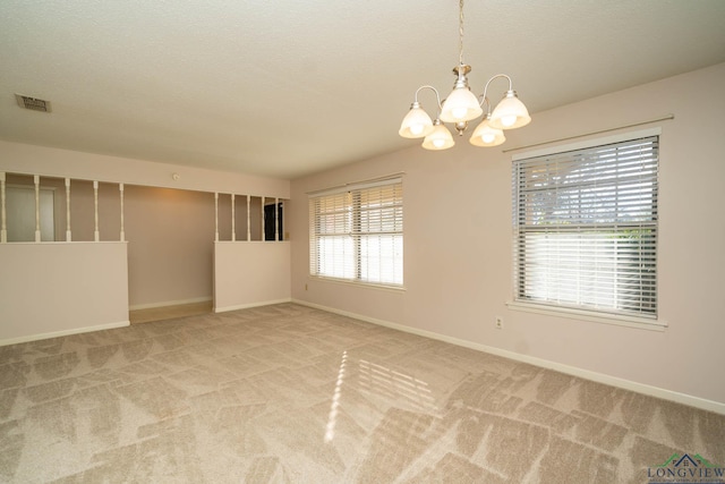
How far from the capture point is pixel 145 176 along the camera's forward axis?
5.03 metres

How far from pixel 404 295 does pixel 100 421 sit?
3.34m

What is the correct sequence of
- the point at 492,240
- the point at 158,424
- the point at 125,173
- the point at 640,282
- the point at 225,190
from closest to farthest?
1. the point at 158,424
2. the point at 640,282
3. the point at 492,240
4. the point at 125,173
5. the point at 225,190

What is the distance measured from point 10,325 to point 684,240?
23.3ft

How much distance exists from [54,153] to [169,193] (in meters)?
2.11

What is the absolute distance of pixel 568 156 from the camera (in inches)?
119

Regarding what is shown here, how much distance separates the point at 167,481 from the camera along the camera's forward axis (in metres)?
1.69

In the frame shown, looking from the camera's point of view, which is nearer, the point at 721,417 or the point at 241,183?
the point at 721,417

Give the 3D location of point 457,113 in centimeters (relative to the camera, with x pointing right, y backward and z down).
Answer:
(42, -143, -57)

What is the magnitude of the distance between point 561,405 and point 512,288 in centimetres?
120

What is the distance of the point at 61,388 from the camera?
2.75 m

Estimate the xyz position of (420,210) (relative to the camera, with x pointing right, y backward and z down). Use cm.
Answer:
(77, -425, -42)

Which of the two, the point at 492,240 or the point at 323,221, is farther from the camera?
the point at 323,221

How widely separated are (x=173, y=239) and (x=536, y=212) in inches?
253

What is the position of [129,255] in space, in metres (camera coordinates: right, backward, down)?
(-4.29, -5.90, 0.25)

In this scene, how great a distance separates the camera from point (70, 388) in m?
2.75

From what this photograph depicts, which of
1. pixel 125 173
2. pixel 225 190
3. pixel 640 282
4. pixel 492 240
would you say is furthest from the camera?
pixel 225 190

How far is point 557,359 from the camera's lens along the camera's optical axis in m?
3.08

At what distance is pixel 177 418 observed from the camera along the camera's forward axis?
7.48 ft

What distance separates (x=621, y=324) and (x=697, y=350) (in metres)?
0.46

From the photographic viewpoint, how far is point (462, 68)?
144 centimetres

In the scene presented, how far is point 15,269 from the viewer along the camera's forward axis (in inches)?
158
